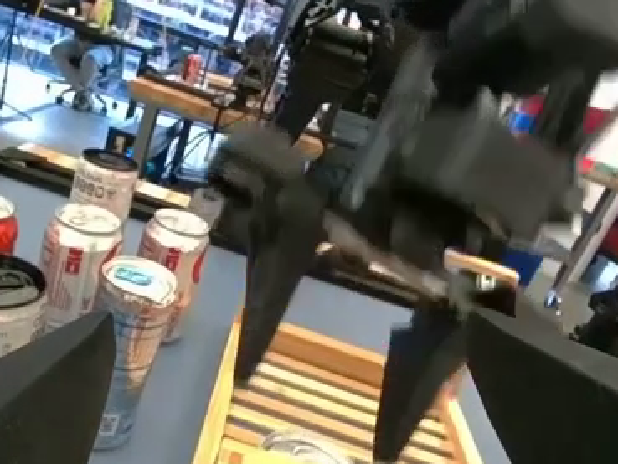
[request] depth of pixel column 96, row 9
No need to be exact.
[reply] Roughly 341 cm.
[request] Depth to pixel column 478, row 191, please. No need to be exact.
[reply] Somewhere near 23 cm.
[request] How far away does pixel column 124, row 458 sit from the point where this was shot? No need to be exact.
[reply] Estimated at 38 cm.
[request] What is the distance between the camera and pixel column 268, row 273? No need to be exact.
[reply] That's 24 cm.
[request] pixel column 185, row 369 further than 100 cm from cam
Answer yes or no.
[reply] no
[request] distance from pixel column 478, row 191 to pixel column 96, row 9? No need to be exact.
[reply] It comes to 378 cm.
